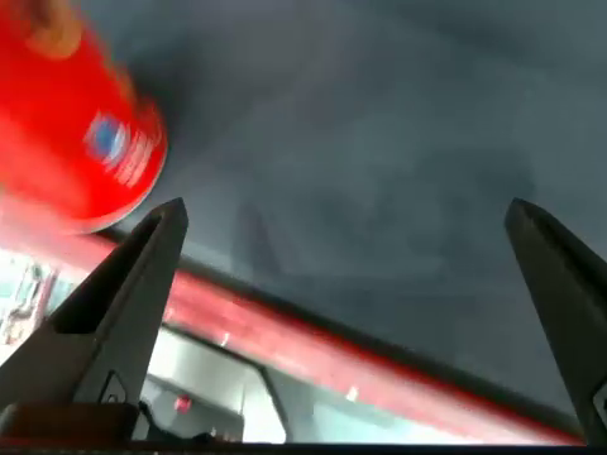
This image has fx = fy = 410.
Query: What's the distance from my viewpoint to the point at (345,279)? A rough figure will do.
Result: 17 cm
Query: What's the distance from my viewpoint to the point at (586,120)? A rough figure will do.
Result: 18 cm
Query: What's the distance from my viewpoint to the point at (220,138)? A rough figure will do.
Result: 19 cm
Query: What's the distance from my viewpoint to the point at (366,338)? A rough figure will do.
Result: 16 cm
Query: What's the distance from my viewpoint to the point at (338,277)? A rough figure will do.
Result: 17 cm
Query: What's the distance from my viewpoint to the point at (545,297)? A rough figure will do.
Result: 10 cm
